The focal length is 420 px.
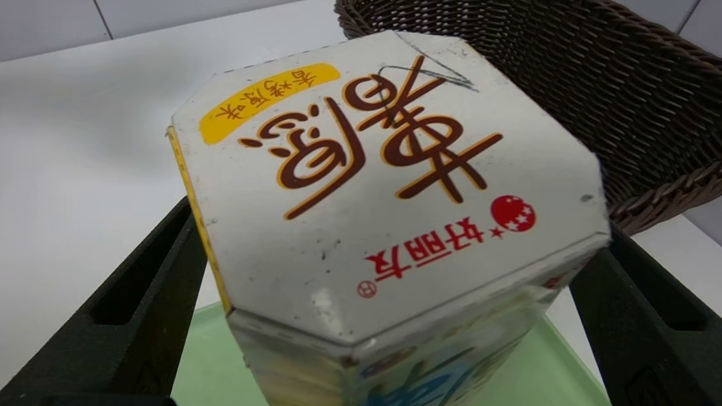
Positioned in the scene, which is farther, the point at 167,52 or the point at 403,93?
the point at 167,52

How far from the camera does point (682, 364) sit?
0.067 meters

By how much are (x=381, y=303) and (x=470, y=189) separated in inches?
1.03

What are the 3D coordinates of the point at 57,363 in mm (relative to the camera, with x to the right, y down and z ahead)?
(-47, 25, 62)

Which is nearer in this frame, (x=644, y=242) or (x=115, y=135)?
(x=644, y=242)

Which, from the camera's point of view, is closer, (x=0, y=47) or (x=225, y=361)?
(x=225, y=361)

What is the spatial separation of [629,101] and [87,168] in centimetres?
45.8

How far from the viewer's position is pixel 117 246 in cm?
31.3

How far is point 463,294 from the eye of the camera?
0.205 ft

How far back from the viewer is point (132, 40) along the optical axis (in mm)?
524

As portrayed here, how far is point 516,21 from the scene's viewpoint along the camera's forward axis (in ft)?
1.351

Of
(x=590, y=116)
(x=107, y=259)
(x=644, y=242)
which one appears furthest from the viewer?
(x=590, y=116)

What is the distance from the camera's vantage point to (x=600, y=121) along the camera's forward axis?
354 millimetres

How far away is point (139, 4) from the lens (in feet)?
1.647

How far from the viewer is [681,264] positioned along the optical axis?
12.34 inches

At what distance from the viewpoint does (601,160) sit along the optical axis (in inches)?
14.11

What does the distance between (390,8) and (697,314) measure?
1.203ft

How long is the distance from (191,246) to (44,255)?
11.57 inches

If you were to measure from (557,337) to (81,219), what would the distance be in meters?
0.363

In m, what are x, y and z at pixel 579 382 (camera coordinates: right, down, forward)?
(0.128, 0.106, 0.247)

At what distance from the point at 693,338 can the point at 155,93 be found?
487 mm

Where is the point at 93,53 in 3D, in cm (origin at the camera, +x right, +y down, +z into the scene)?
(-32.8, -18.3, 50.2)

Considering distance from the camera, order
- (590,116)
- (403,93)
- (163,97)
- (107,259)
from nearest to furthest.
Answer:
(403,93) → (107,259) → (590,116) → (163,97)
